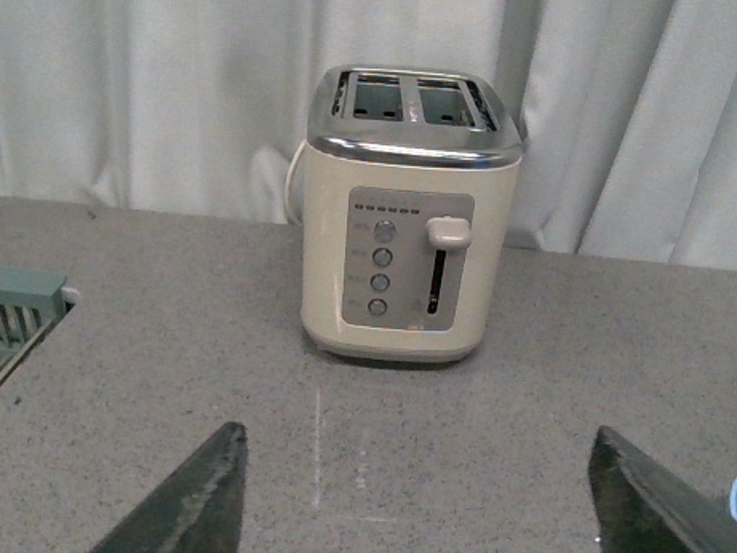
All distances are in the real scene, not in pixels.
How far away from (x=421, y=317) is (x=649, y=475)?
0.39 metres

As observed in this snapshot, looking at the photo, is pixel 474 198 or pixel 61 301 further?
pixel 61 301

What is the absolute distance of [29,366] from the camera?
478 millimetres

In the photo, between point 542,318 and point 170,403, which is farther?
point 542,318

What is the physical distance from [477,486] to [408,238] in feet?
0.56

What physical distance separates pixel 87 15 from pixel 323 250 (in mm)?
398

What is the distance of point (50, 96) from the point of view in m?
0.68

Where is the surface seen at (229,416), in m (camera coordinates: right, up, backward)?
(-0.098, -0.099, -0.442)

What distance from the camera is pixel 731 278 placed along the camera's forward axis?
70.0 centimetres

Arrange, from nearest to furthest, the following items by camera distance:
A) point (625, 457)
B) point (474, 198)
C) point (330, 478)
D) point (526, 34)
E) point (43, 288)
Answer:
point (625, 457), point (330, 478), point (474, 198), point (43, 288), point (526, 34)

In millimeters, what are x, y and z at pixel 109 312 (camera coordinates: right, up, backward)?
(-228, -32, -553)

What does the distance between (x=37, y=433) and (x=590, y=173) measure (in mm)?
569

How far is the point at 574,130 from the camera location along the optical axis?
2.090 feet

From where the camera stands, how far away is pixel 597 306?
0.62 m

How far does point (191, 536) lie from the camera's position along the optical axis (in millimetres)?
71

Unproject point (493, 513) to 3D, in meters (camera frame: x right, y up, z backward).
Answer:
(0.076, -0.145, -0.382)

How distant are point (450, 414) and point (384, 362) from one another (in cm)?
7.7

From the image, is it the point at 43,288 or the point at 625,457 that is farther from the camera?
the point at 43,288

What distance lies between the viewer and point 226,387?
1.545 ft

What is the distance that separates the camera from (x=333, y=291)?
0.47 m

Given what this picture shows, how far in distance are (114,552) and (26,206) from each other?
0.77 m

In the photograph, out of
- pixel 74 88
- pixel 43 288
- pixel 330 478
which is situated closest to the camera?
pixel 330 478

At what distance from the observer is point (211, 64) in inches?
25.54
